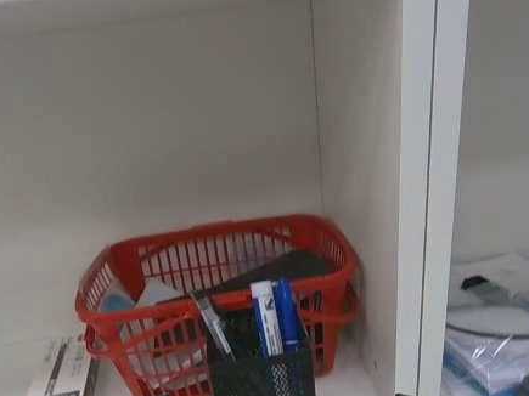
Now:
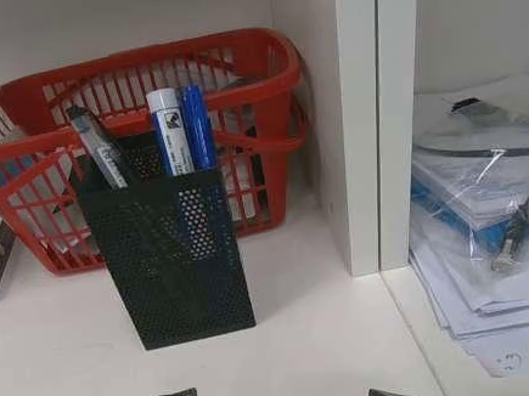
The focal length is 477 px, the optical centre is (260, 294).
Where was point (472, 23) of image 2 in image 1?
[475, 215]
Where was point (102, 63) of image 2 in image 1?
[188, 233]
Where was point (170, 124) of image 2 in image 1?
[267, 306]
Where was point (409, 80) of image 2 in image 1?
[444, 291]
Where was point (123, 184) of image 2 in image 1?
[228, 348]
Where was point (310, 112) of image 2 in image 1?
[359, 290]
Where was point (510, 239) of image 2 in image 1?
out of view
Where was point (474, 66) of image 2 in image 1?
[477, 245]
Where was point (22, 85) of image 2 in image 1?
[123, 246]
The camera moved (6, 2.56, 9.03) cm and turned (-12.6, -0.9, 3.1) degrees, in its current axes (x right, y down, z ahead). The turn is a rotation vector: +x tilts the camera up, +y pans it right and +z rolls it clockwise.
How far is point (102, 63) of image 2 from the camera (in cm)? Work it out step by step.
In image 1: (188, 233)
Lens distortion: small
Without the rotation = (188, 233) rotated by (12.6, 0.9, -3.1) degrees = (186, 126)
Parallax in x = 186 − 102 = 84 px
Pixels from centre = 186 − 260 = -74 px
Depth = (focal length × move right − pixels from centre × move ahead) ÷ parallax = (477 × 6 − (-74) × 9.03) ÷ 84 = (2862 − (-668.22)) ÷ 84 = 3530.22 ÷ 84 = 42.0 cm
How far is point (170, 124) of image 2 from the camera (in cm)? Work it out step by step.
In image 1: (267, 306)
Lens distortion: small
Without the rotation = (267, 306) rotated by (12.6, 0.9, -3.1) degrees = (272, 199)
Parallax in x = 272 − 170 = 102 px
Pixels from centre = 272 − 260 = 12 px
Depth = (focal length × move right − pixels from centre × move ahead) ÷ parallax = (477 × 6 − 12 × 9.03) ÷ 102 = (2862 − 108.36) ÷ 102 = 2753.64 ÷ 102 = 27.0 cm
